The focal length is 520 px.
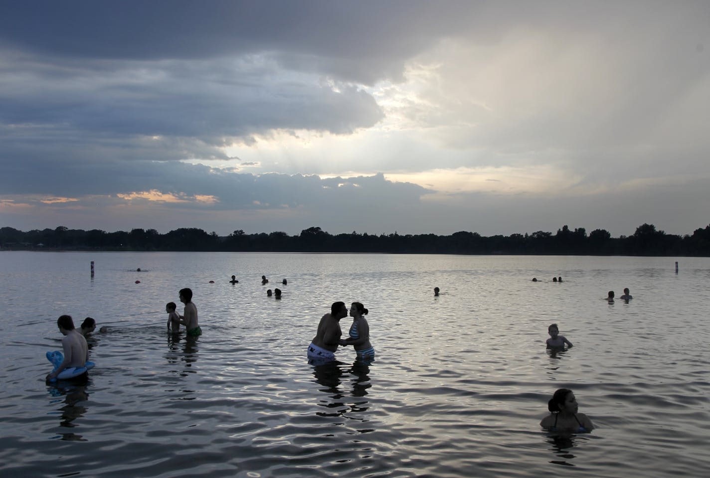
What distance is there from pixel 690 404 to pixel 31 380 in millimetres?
15594

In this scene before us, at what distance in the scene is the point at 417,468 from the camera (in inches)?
311

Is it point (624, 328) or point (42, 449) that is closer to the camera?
point (42, 449)

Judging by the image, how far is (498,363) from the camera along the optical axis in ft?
50.9

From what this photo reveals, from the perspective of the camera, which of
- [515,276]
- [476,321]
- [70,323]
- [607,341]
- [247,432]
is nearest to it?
[247,432]

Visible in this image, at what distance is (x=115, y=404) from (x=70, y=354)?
7.34ft

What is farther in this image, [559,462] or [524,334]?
[524,334]

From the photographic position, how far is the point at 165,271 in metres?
79.9

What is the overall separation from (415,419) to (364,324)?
532cm

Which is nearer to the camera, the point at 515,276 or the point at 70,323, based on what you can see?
the point at 70,323

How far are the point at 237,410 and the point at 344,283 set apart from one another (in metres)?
44.7

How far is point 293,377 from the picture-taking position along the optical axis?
13.8 m

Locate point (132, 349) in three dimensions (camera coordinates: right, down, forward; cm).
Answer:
(-753, 373, 1772)

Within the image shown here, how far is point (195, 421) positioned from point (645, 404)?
31.0ft

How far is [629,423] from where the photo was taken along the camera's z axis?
10.1 m

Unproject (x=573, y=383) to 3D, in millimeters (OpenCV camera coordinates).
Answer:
(5467, 3616, 13078)

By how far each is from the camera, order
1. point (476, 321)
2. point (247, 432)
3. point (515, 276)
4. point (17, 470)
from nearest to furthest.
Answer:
point (17, 470)
point (247, 432)
point (476, 321)
point (515, 276)

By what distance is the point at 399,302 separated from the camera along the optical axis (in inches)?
1399

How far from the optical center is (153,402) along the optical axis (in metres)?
11.4

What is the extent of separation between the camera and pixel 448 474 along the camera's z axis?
7.70 m

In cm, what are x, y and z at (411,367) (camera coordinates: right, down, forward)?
(161, 370, 1503)

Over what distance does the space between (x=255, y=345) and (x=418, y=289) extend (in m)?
30.0

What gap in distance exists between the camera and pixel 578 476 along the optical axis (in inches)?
303
